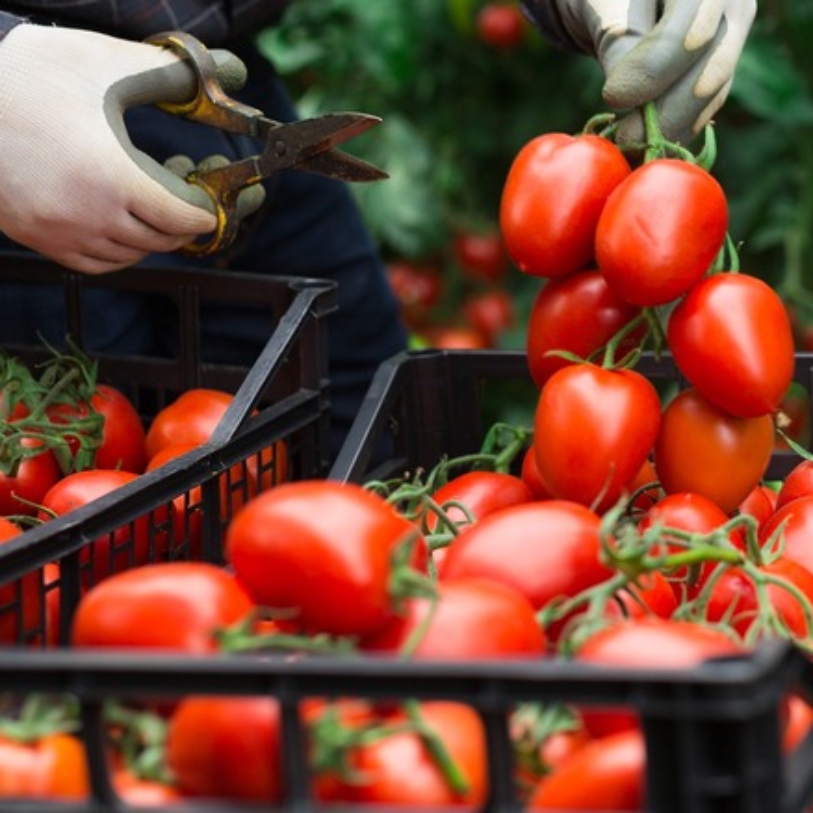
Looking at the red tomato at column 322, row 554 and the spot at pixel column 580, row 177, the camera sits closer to the red tomato at column 322, row 554.
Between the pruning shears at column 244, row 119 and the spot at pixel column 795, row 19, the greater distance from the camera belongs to the spot at pixel column 795, row 19.
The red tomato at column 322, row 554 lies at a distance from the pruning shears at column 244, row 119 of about 0.327 m.
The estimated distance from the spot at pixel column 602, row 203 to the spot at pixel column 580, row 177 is 0.017 m.
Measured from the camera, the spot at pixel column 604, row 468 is 1.165 m away.
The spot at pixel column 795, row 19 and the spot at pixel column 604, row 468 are 0.972 m apart.
